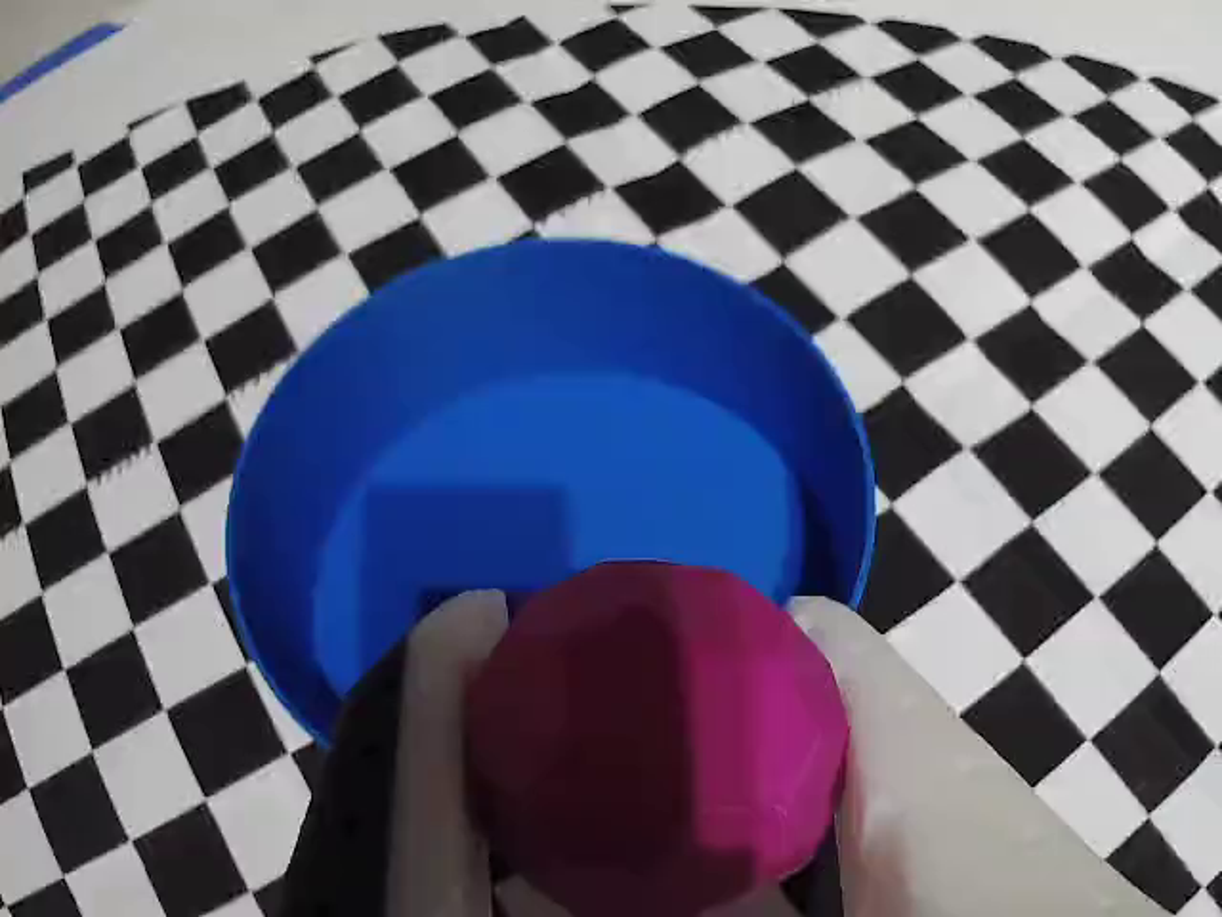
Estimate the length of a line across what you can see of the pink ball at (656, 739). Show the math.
Real span ≈ 3.5 cm
Endpoints: (466, 739), (846, 739)
Apparent span = 846 - 466 = 380 px
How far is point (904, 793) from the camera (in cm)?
8.2
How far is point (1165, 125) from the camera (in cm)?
26.6
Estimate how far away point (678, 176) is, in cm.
25.0
